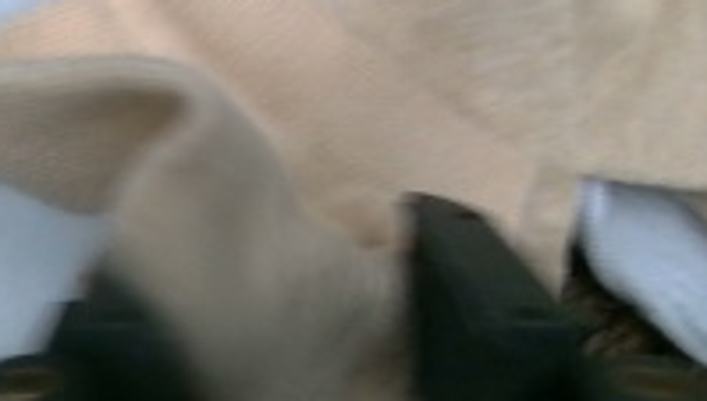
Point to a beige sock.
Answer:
(268, 299)

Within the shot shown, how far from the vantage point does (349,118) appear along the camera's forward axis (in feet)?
0.326

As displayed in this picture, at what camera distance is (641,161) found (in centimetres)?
14.4

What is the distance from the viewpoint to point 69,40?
0.299 feet

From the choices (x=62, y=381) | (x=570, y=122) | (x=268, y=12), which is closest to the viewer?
(x=62, y=381)

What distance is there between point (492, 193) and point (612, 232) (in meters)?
0.034

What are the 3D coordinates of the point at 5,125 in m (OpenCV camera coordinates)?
(-0.040, -0.009, 0.084)

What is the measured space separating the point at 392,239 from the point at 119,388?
1.57 inches

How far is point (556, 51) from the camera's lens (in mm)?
136

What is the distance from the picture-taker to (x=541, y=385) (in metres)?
0.076

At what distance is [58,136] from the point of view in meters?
0.085

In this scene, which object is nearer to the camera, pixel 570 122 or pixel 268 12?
pixel 268 12

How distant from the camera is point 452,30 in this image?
5.04 inches

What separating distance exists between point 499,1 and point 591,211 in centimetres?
4.2

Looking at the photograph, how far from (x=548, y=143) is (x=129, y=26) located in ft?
0.239

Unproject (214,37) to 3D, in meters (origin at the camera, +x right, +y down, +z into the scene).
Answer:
(-0.020, -0.023, 0.108)

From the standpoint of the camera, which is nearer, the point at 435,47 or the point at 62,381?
the point at 62,381

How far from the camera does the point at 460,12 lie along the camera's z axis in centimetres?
12.7
